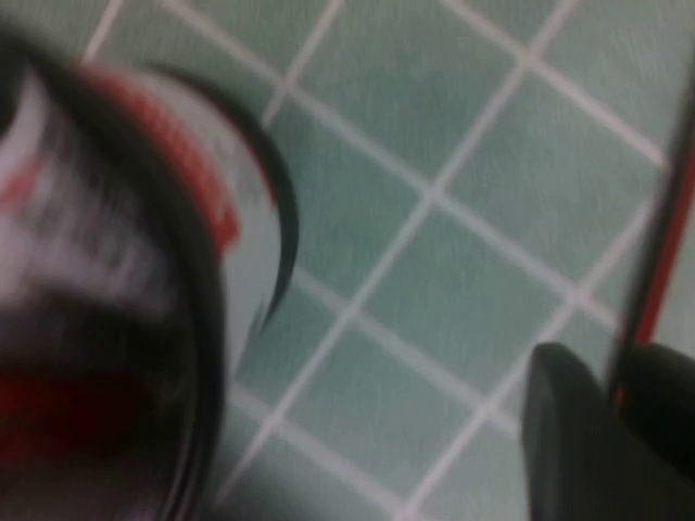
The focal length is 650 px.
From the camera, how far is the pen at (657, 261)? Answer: Approximately 0.190 metres.
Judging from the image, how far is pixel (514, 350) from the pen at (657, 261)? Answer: They're about 0.048 metres apart.
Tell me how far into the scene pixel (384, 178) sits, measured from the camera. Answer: Roughly 0.194 metres.
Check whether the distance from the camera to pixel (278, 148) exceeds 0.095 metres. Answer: yep
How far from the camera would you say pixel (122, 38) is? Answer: I'd say 0.191 metres.
